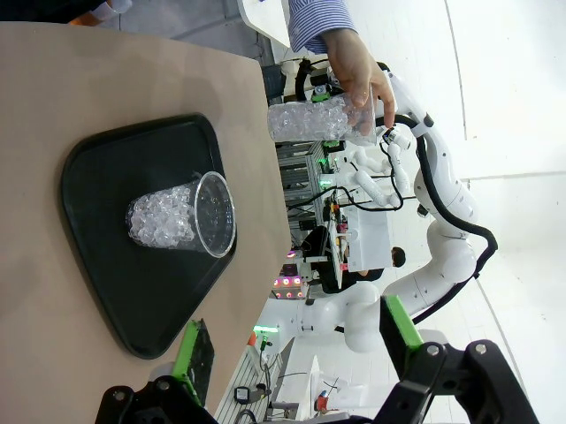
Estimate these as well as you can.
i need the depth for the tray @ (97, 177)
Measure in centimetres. 29.5
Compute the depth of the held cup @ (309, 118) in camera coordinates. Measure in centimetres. 42.5
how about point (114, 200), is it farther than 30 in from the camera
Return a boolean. false
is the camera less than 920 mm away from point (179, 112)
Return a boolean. true
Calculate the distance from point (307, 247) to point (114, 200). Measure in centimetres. 278.7
